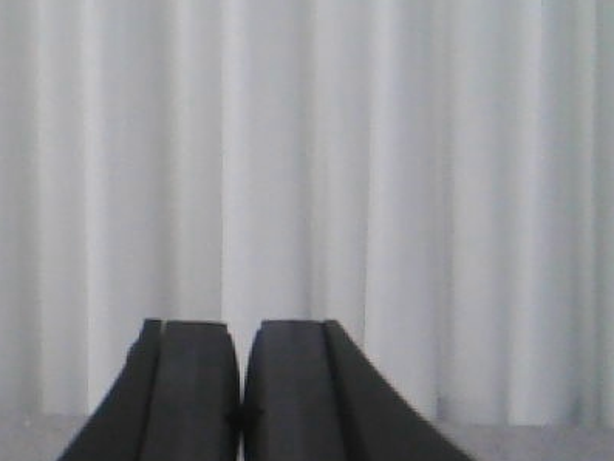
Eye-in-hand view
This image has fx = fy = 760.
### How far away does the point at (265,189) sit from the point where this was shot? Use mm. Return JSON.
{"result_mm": 737}

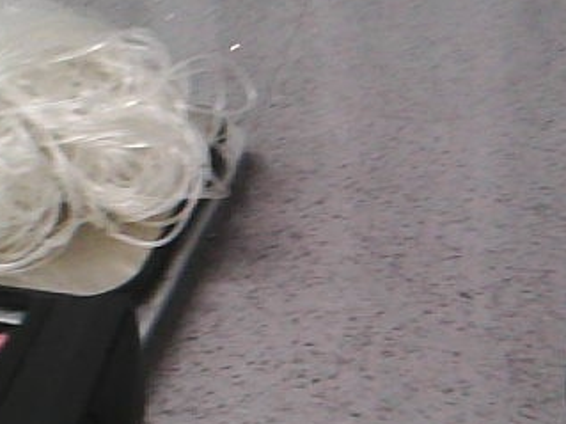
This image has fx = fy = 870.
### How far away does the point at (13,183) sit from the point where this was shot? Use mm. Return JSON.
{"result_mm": 349}

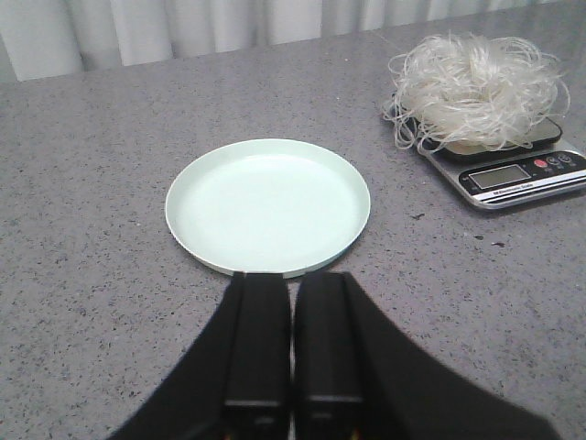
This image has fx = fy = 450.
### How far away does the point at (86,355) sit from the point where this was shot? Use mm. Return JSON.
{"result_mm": 309}

